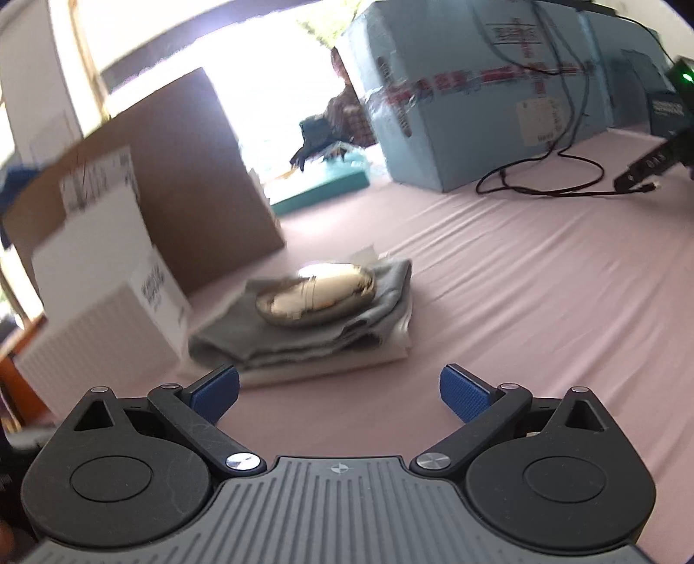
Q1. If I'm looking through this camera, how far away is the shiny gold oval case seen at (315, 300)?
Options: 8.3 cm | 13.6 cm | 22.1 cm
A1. 22.1 cm

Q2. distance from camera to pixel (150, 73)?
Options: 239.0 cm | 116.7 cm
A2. 239.0 cm

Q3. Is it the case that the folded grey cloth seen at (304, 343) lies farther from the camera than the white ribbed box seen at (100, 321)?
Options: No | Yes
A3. No

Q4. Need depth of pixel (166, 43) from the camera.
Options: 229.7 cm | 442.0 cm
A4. 229.7 cm

